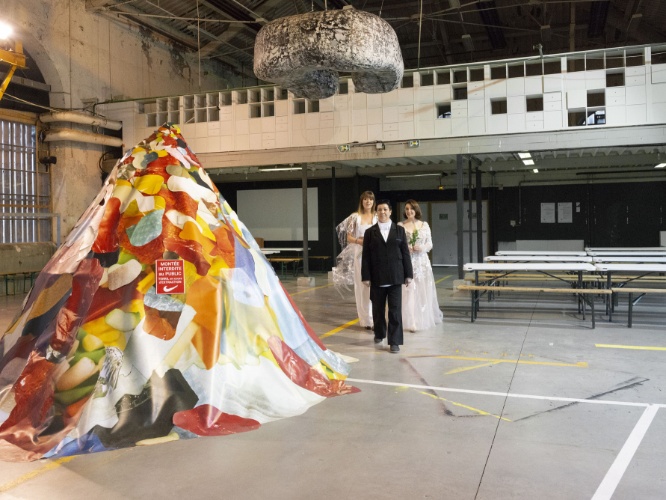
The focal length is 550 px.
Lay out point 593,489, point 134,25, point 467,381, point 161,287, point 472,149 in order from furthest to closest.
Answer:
point 134,25, point 472,149, point 467,381, point 161,287, point 593,489

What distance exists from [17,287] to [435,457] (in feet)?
43.9

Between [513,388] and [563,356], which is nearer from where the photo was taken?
[513,388]

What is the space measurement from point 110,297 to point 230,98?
10767mm

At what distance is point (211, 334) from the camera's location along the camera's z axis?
404cm

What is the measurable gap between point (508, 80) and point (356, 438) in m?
9.67

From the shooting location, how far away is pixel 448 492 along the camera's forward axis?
9.31 ft

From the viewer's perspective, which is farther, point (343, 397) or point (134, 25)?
point (134, 25)

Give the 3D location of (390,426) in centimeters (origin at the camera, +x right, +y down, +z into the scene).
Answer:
(40, 122, 384)

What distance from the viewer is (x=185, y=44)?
18393mm

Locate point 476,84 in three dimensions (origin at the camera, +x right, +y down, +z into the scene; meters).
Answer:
(2.99, -3.45, 11.49)

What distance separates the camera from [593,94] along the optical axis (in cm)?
1350

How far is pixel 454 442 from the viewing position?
11.6 feet

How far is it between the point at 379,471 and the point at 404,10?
16.7 meters

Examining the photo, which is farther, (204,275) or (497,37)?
(497,37)

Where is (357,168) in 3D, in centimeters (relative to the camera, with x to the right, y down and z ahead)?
(75, -246, 1676)

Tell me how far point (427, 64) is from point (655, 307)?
14.3m

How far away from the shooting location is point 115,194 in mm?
4606

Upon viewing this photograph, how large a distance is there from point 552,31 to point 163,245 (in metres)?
17.2

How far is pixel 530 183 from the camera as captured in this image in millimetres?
17483

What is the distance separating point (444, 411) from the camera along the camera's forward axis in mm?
4161

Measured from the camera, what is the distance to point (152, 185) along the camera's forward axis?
4.59m

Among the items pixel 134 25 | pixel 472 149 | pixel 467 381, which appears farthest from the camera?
pixel 134 25
